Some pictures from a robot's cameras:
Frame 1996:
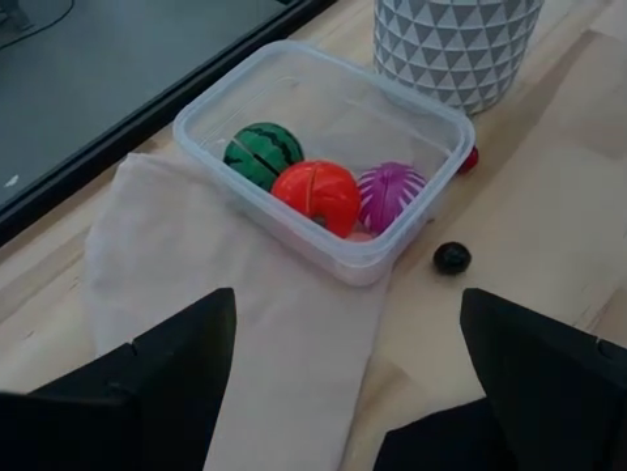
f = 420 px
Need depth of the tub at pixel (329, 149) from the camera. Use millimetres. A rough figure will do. Around 371 mm.
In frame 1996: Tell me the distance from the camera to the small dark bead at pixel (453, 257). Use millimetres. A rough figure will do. Close to 291 mm.
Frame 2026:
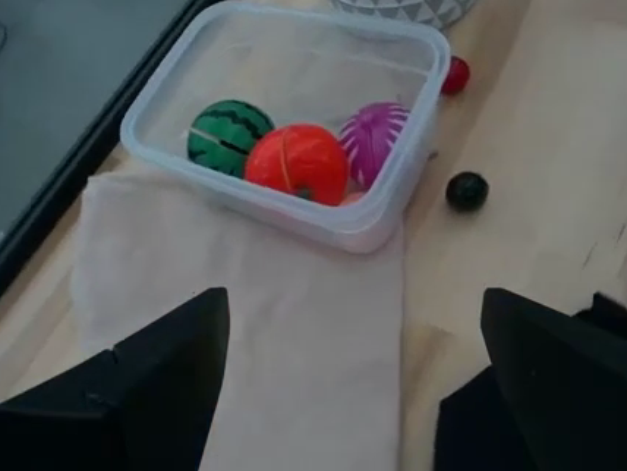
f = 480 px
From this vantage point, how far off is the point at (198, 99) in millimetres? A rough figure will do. I'd estimate 333 mm.
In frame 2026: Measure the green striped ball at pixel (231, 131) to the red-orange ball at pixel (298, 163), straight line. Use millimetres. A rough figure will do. Somewhere around 60 mm.
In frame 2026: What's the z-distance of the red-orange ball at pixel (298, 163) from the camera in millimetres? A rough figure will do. The red-orange ball at pixel (298, 163) sits about 261 mm away.
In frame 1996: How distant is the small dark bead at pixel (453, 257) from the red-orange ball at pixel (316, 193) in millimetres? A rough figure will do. roughly 106 mm
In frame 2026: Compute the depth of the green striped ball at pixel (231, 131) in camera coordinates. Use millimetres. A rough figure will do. I'd say 295 mm.
